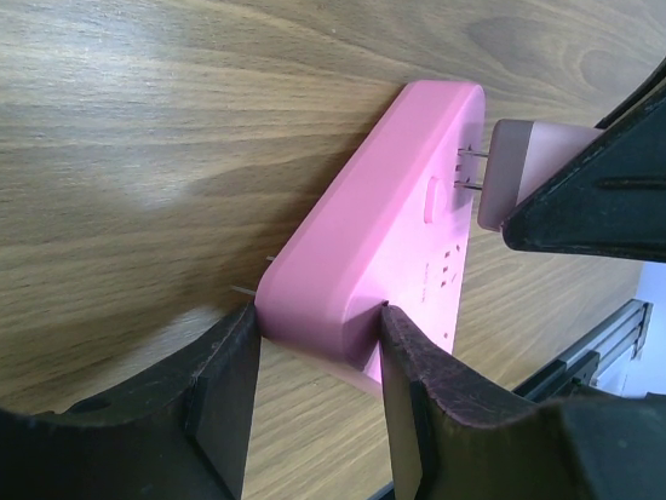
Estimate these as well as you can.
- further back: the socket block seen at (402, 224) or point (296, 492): Point (296, 492)
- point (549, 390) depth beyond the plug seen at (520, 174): 28 cm
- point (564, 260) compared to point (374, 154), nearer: Point (374, 154)
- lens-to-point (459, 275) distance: 21 cm
